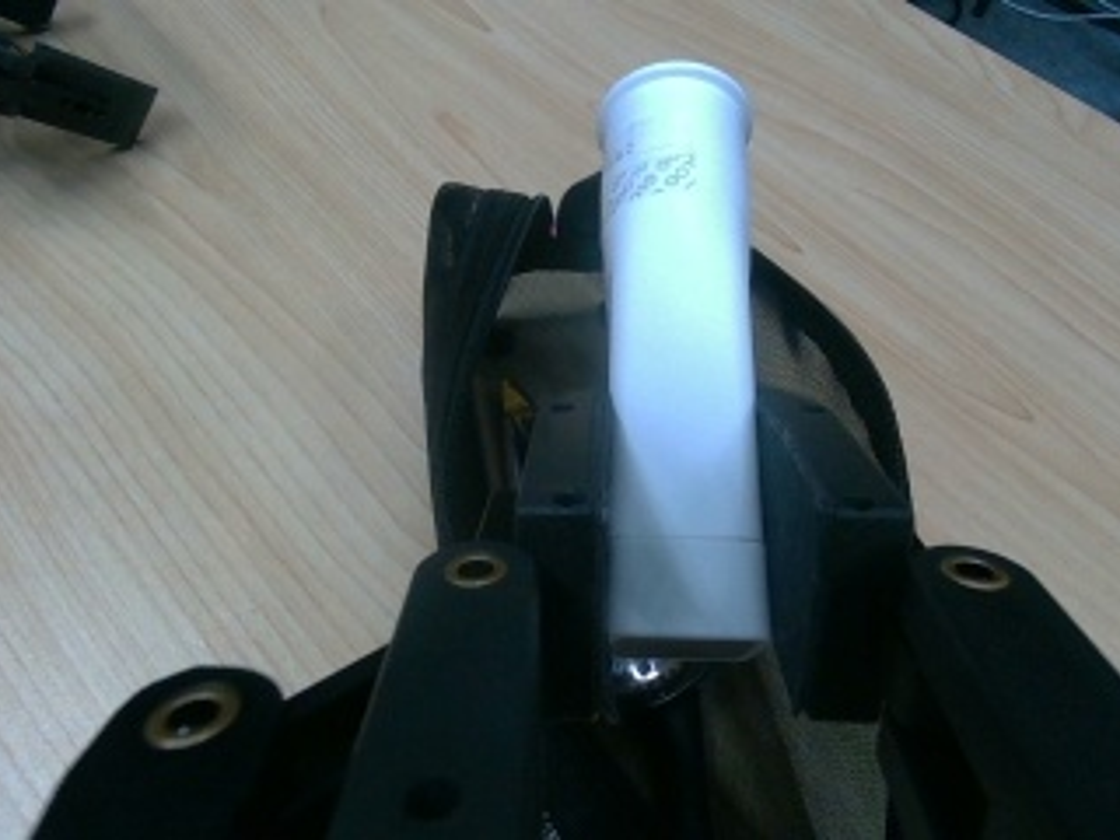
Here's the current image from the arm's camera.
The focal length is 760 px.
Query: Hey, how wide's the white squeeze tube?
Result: ~1.9 centimeters
